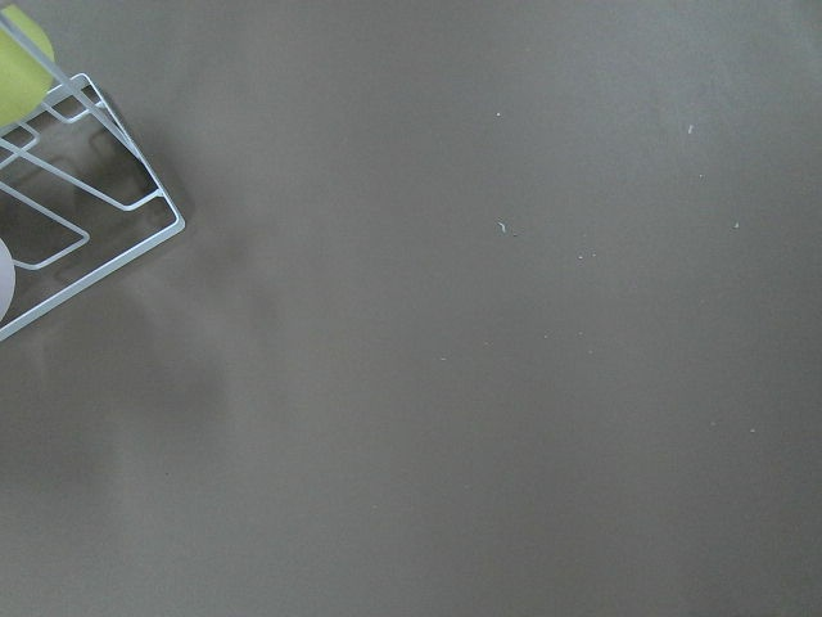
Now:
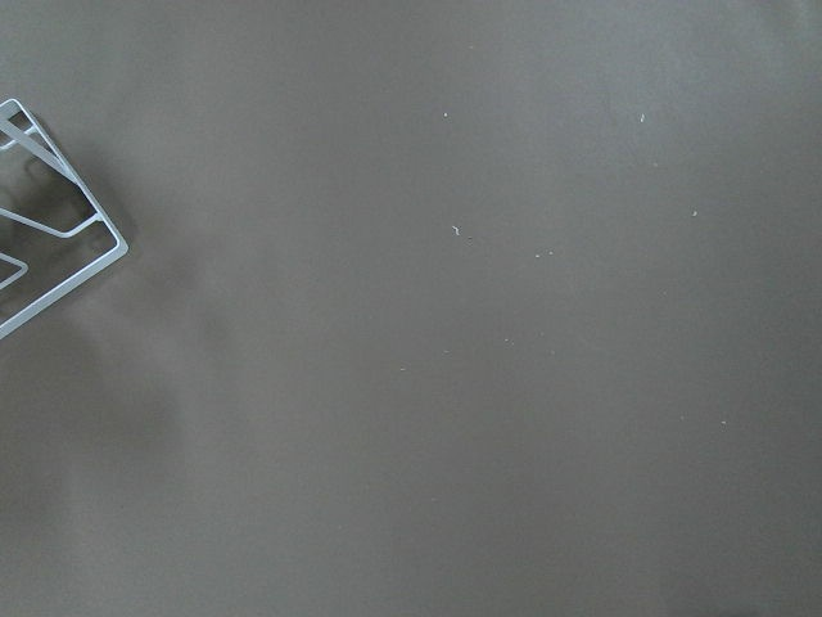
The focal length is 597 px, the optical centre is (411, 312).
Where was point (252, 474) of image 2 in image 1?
[293, 451]
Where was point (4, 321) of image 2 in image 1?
[64, 288]
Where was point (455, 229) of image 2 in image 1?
[501, 226]
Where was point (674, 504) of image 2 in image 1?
[700, 507]
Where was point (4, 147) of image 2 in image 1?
[73, 118]
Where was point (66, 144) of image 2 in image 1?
[131, 120]
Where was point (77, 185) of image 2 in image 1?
[140, 160]
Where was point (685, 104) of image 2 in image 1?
[733, 118]
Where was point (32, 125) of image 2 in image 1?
[100, 100]
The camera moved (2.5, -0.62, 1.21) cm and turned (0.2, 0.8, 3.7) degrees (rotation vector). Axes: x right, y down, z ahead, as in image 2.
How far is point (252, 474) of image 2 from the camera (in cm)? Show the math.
Same point in image 1: (293, 451)
Lens distortion: small
Without the rotation = (293, 451) rotated by (-0.2, -0.8, -3.7) degrees = (294, 461)
Disparity in x = 294 - 252 = 42 px
Pixels from centre = 294 - 411 = -117 px
Depth = (focal length · move right - pixels from centre · move ahead) / disparity = (597 · 2.5 - (-117) · 1.21) / 42 = (1492.5 - (-141.57)) / 42 = 1634.07 / 42 = 38.9 cm
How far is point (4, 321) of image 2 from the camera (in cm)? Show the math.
Same point in image 1: (64, 288)
Lens distortion: small
Without the rotation = (64, 288) rotated by (-0.2, -0.8, -3.7) degrees = (52, 313)
Disparity in x = 52 - 4 = 48 px
Pixels from centre = 52 - 411 = -359 px
Depth = (focal length · move right - pixels from centre · move ahead) / disparity = (597 · 2.5 - (-359) · 1.21) / 48 = (1492.5 - (-434.39)) / 48 = 1926.89 / 48 = 40.1 cm
